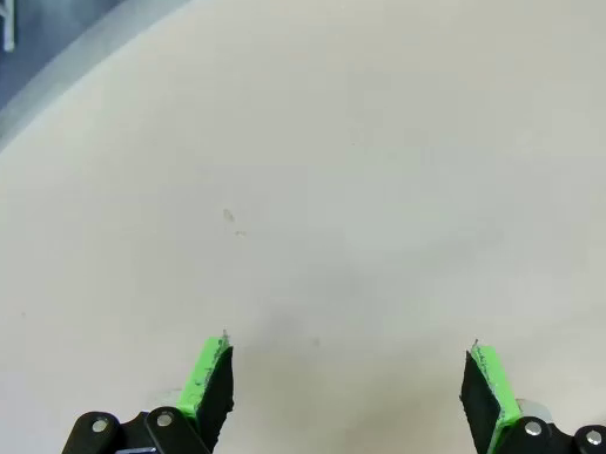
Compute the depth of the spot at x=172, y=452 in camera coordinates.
0.082 m
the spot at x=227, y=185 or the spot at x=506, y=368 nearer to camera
The spot at x=506, y=368
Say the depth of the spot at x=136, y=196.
0.273 m
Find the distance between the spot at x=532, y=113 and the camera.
0.230 m
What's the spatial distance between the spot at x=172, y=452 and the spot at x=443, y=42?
0.264 m
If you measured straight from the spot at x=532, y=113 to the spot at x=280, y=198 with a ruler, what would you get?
0.165 m
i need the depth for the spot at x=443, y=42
0.247 m
